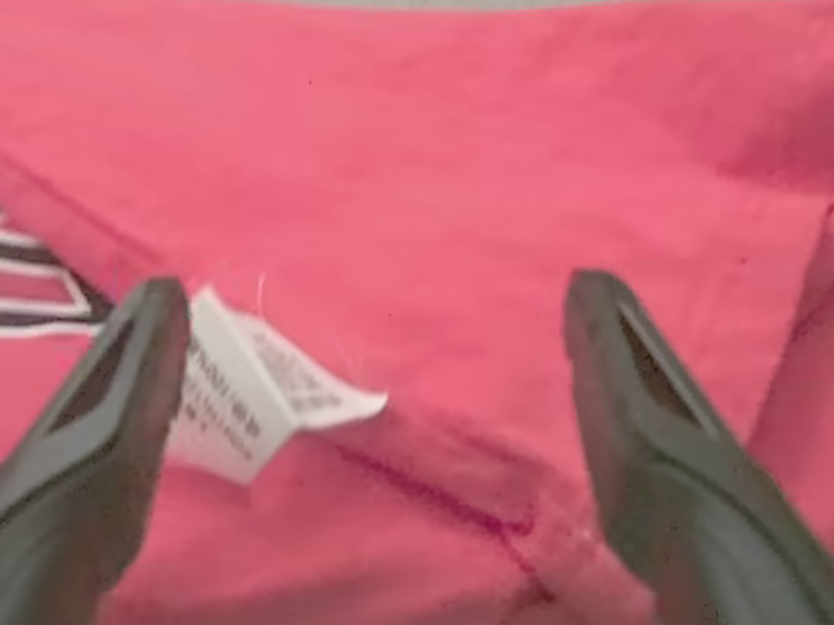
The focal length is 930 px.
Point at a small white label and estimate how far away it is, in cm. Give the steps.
Location: (262, 392)
Edge pixels: (214, 473), (293, 345)
Span in pixels = √((293 - 214)² + (473 - 345)²) = 150 px
Real span ≈ 2.4 cm
Depth = focal length · real span / span in pixels = 930 · 2.4 / 150 = 14.9 cm
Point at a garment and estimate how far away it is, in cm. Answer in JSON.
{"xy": [372, 165], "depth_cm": 22.1}
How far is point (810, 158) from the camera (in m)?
0.206
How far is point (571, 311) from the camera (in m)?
0.105
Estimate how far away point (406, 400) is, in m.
0.158
